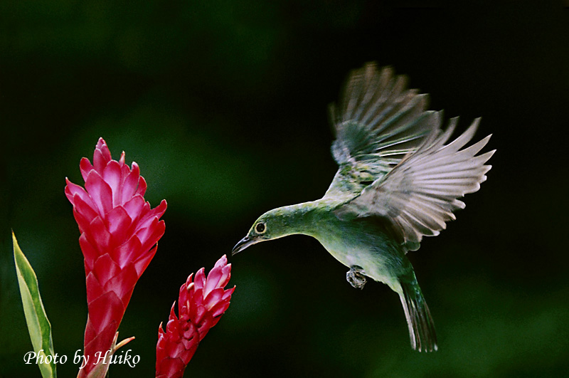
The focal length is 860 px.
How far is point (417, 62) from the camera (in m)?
0.893
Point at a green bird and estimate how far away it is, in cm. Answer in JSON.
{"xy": [386, 189], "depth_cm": 61.8}
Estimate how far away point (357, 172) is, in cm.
68.9
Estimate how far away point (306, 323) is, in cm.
89.3
